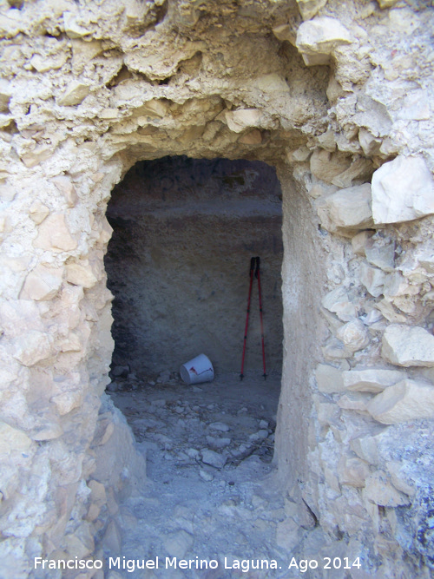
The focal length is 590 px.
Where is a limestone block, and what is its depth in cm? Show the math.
Position in the image: (371, 379)
Endpoints: (342, 381), (405, 377)
Apparent size = √((405 − 342)² + (381 − 377)²) = 63 px
True size ≈ 30.0 cm
Distance = focal length × true size / apparent size = 590 × 30.0 / 63 = 281.0 cm
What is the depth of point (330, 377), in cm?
297.5
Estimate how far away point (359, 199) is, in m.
2.81
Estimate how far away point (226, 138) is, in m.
3.18
